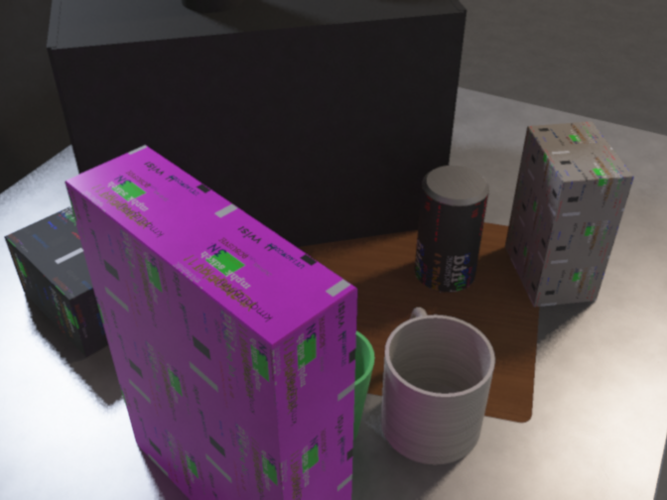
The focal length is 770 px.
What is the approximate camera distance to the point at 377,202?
0.856m

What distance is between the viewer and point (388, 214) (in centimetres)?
87.0

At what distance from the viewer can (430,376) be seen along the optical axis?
0.708m

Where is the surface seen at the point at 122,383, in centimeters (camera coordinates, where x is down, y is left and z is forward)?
(10.5, 16.6, 61.1)

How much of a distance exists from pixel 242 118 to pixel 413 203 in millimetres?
226

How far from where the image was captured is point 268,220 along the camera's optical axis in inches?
32.97

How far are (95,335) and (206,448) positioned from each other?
254 mm

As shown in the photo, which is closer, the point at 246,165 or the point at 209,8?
the point at 209,8

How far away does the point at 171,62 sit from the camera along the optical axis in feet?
2.294

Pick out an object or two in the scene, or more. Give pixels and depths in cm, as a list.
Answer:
- can [450,227]: 75.2 cm
- mug [440,369]: 70.0 cm
- box [219,336]: 42.5 cm

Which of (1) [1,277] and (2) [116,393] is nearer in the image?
(2) [116,393]

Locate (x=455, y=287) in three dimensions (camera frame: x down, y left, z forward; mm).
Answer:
(39, -127, 803)

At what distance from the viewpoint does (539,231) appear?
2.499 ft

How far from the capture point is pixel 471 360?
2.193 ft

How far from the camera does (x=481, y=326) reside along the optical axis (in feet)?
2.542

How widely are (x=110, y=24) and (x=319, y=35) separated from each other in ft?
0.623

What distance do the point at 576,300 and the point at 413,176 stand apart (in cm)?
21.7

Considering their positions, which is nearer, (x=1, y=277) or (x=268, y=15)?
(x=268, y=15)
